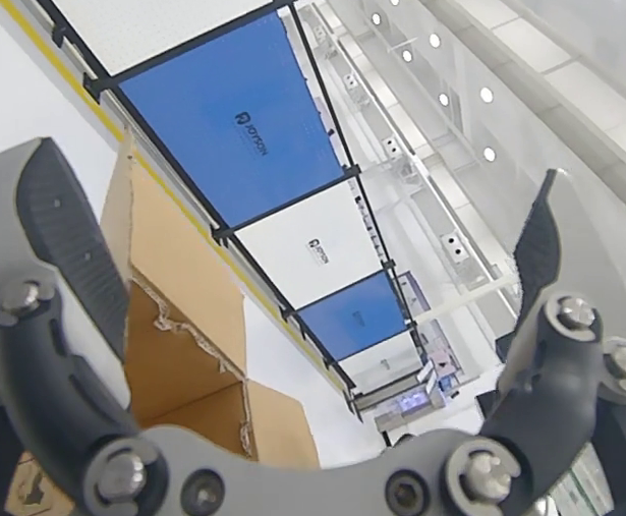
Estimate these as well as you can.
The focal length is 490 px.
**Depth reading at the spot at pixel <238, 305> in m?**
Around 0.69 m

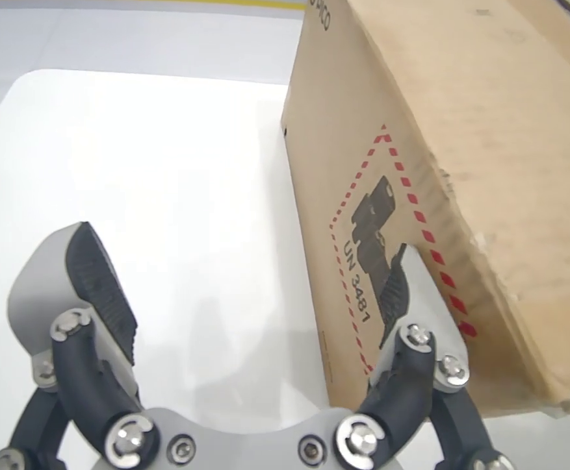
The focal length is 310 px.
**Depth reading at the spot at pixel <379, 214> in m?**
Around 0.15 m

